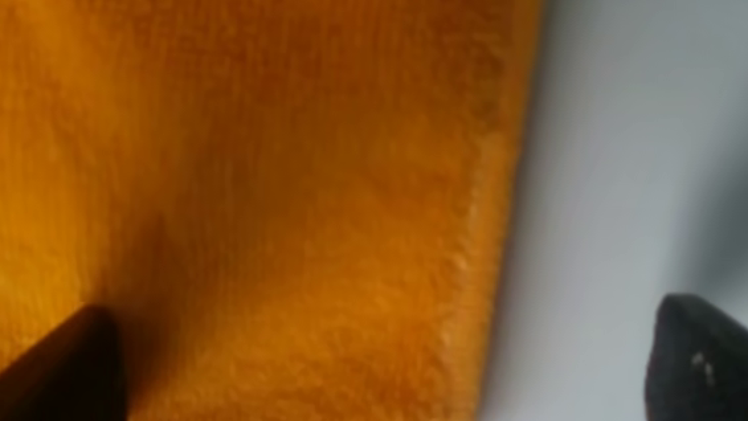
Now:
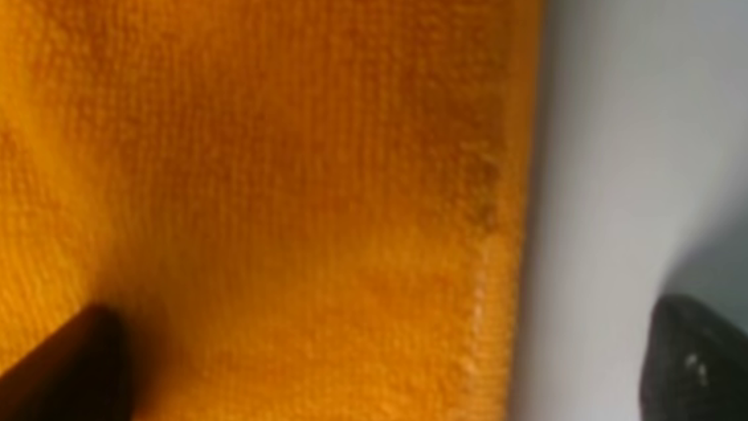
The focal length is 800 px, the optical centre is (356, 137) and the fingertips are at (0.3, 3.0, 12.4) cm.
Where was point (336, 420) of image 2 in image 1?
[330, 312]
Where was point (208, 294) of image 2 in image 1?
[214, 188]
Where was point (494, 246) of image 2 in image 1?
[493, 144]
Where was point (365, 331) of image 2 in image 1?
[364, 229]
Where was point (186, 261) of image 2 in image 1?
[192, 148]
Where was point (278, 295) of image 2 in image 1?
[282, 190]
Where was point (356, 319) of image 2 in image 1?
[356, 217]
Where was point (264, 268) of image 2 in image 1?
[272, 155]
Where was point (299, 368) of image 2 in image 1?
[299, 264]
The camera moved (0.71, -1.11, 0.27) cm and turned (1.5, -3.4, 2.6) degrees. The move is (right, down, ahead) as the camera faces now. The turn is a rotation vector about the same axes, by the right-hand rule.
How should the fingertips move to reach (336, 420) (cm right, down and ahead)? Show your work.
Match in image 1: (330, 312)
Lens distortion: small
Corrected for the turn = (330, 312) rotated by (-1.5, 3.4, -2.6) degrees = (386, 334)
Shift in y = 334 − 420 = -86 px
Pixels from centre = 334 − 137 = 197 px
Depth = (focal length × move down − pixels from centre × move ahead) ÷ shift = (800 × (-1.11) − 197 × 0.27) ÷ (-86) = (-888 − 53.19) ÷ (-86) = -941.19 ÷ (-86) = 10.9 cm
Right of the camera = (x − centre x) × depth ÷ focal length = (336 − 356) × 10.9 ÷ 800 = -0.3 cm
Down from the camera = (y − centre y) × depth ÷ focal length = (420 − 137) × 10.9 ÷ 800 = 3.9 cm
From the fingertips = (right, down, depth) − fingertips = (-0.3, 3.9, 10.9) − (0.3, 3.0, 12.4) = (-0.6, 0.9, -1.5) cm
Between the fingers? yes
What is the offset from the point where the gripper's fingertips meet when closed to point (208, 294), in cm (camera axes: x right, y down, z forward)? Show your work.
Match in image 1: (214, 188)
Lens distortion: small
Corrected for the turn = (214, 188) rotated by (-1.5, 3.4, -2.6) degrees = (265, 214)
Shift in y = 214 − 294 = -80 px
Pixels from centre = 214 − 137 = 77 px
Depth = (focal length × move down − pixels from centre × move ahead) ÷ shift = (800 × (-1.11) − 77 × 0.27) ÷ (-80) = (-888 − 20.79) ÷ (-80) = -908.79 ÷ (-80) = 11.4 cm
Right of the camera = (x − centre x) × depth ÷ focal length = (208 − 356) × 11.4 ÷ 800 = -2.1 cm
Down from the camera = (y − centre y) × depth ÷ focal length = (294 − 137) × 11.4 ÷ 800 = 2.2 cm
From the fingertips = (right, down, depth) − fingertips = (-2.1, 2.2, 11.4) − (0.3, 3.0, 12.4) = (-2.4, -0.8, -1.0) cm
Between the fingers? maybe
